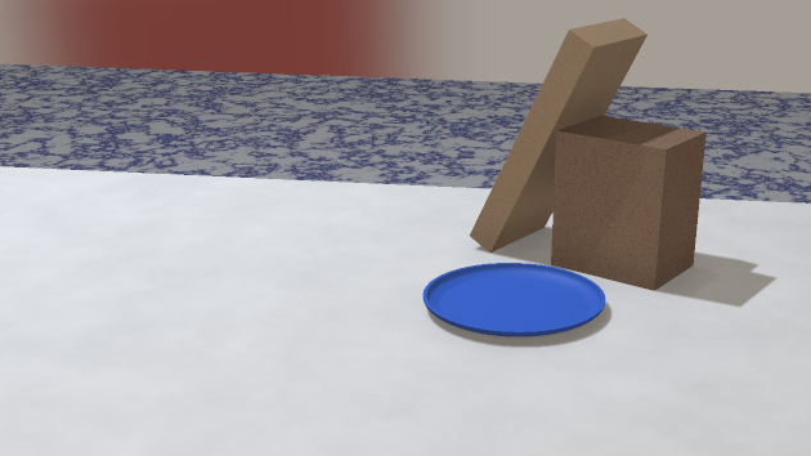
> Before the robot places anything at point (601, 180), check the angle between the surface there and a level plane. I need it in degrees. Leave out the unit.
90
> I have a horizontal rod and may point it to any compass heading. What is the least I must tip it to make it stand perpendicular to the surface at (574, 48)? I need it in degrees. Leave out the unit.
0
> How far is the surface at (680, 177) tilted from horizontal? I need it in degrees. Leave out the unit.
90
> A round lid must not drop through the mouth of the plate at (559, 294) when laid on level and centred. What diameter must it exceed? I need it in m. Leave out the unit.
0.147
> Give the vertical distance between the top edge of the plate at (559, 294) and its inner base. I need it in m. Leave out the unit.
0.008
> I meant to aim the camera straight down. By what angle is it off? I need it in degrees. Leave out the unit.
72
